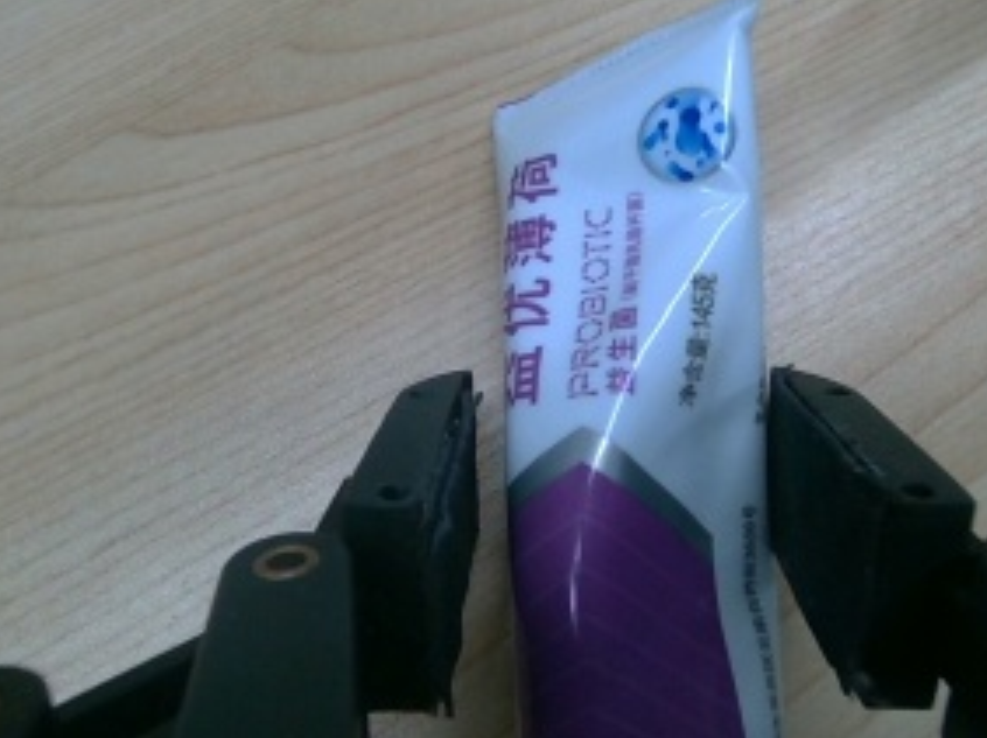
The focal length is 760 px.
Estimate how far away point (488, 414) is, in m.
0.116
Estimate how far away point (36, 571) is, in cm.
11.2
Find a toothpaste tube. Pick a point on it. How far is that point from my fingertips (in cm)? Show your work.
Where the fingertips would meet: pixel (607, 439), depth ≈ 11.4 cm
Toothpaste tube: pixel (628, 148), depth ≈ 10.2 cm
Forward = object depth - fingertip depth = 10.2 - 11.4 = -1.2 cm
Right of the fingertips ≈ 0.2 cm
Down from the fingertips ≈ -4.0 cm
Total distance = √(forward² + right² + down²) = √((-1.2)² + 0.2² + (-4.0)²) = 4.2 cm
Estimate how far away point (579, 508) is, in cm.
8.8
